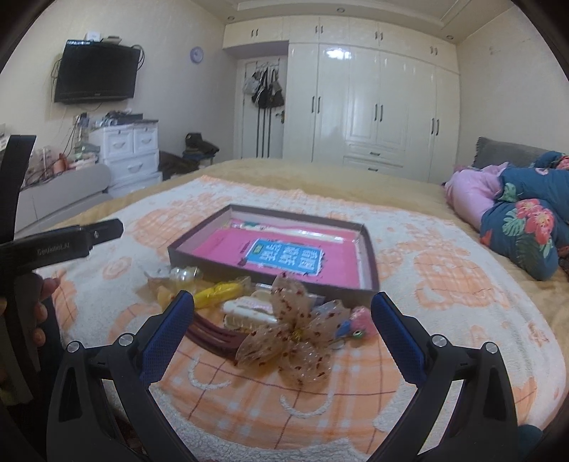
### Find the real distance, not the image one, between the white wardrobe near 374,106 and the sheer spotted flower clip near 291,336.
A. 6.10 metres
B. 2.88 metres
B.

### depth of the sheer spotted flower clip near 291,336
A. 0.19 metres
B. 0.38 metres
A.

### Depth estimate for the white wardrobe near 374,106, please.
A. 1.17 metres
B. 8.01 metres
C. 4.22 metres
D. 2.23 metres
D.

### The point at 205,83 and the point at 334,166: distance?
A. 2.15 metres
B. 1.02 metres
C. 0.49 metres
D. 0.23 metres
A.

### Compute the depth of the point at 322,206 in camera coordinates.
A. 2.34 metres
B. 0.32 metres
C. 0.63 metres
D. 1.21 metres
C.

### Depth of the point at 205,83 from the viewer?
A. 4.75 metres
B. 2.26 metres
B.

